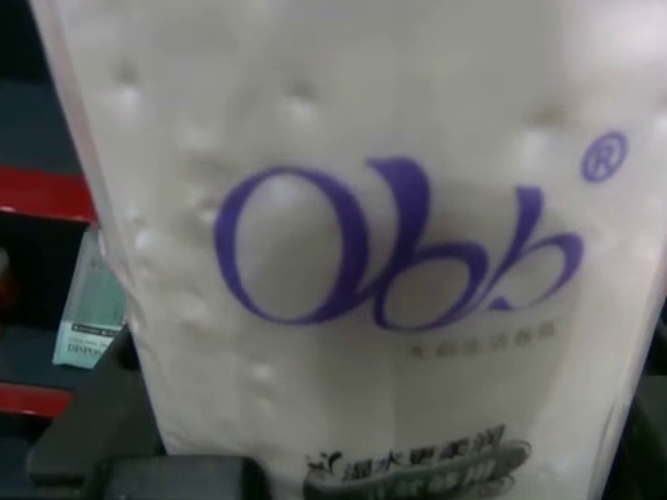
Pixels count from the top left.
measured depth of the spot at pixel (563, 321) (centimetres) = 6.0
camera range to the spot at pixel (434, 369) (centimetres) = 6.0
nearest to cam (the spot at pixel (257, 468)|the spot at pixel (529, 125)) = spot at pixel (529, 125)
